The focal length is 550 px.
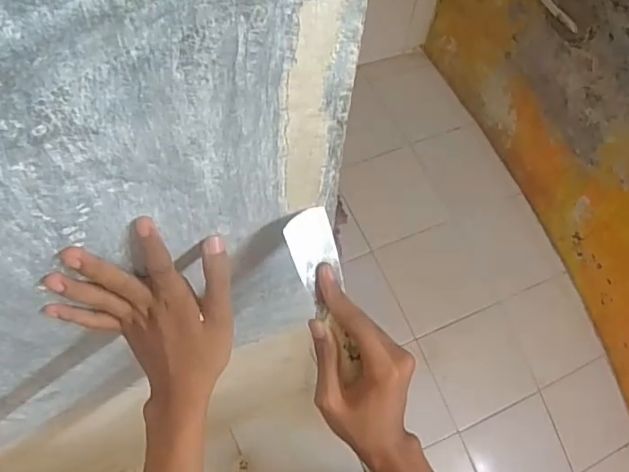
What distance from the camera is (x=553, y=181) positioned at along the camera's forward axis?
173.7 cm

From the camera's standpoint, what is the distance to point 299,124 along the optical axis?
1.025 ft

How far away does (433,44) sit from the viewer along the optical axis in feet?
6.744

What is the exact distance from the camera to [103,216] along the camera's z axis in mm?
310

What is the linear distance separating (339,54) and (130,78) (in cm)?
10.2

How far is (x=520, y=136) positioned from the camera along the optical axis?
5.940ft

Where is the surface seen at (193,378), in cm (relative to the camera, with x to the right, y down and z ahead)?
(-9.4, 10.9, 41.0)

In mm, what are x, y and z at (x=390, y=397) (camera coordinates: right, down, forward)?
(62, 127, 424)

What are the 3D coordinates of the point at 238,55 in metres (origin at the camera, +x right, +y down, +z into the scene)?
(-0.032, -0.083, 0.240)

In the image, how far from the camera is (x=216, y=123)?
0.281 m

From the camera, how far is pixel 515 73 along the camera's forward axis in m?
1.686

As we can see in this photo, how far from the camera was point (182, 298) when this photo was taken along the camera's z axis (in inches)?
15.83

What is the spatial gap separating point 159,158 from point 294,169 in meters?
0.101

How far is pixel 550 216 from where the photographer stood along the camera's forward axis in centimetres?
184.2
